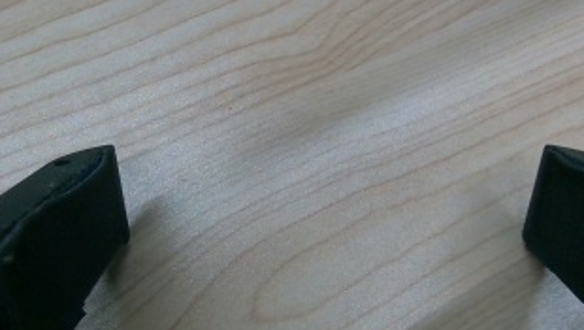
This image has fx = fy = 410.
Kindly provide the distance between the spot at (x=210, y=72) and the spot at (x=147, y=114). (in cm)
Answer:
They're about 2.0 centimeters apart.
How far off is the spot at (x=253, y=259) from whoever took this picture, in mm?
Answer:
About 94 millimeters.
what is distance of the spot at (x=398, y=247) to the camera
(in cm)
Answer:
I'd estimate 9.6 centimeters.
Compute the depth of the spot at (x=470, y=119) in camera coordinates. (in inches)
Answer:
4.3 inches.
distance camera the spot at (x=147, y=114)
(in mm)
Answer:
Around 109 millimeters.
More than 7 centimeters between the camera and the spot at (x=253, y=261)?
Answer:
yes
